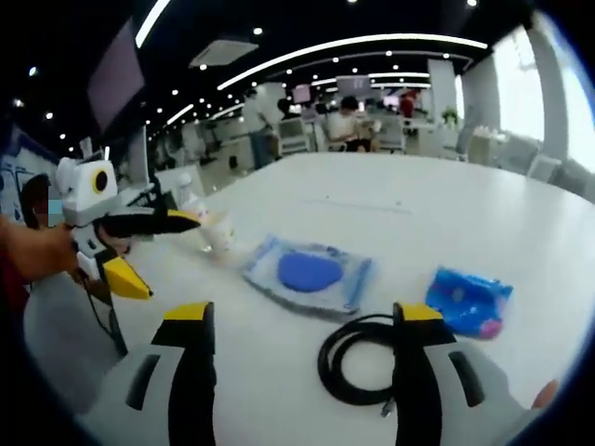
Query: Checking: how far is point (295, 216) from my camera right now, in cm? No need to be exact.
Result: 49 cm
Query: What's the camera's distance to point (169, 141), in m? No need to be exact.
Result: 4.28 m
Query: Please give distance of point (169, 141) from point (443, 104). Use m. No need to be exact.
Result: 7.42 m
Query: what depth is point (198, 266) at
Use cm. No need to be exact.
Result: 37 cm
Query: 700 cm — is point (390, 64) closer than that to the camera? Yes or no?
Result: yes
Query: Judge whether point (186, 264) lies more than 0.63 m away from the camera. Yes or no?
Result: no
